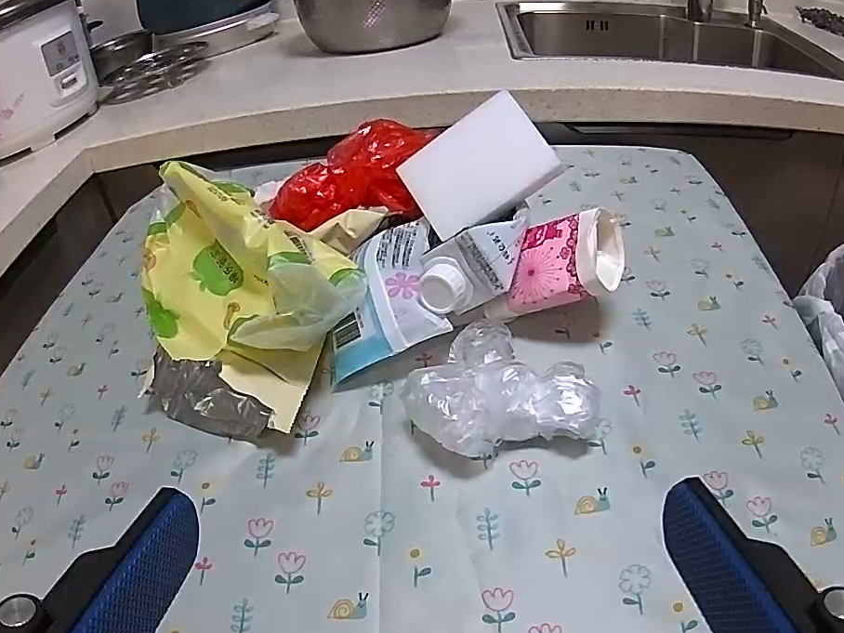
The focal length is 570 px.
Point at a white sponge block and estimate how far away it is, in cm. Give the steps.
Pixel: (494, 158)
Opposite edges: (421, 209), (535, 128)
Span in pixels = √((535 − 421)² + (209 − 128)²) = 140 px
Actual span ≈ 9.8 cm
Depth = focal length × actual span ÷ span in pixels = 570 × 9.8 ÷ 140 = 39.9 cm
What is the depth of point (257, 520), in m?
0.30
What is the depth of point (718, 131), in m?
0.58
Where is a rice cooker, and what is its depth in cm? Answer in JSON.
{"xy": [18, 78], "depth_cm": 58.8}
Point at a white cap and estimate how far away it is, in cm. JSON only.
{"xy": [441, 283], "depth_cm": 34.1}
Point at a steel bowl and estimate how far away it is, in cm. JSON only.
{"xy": [389, 3], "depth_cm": 69.0}
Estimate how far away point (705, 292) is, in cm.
39.8
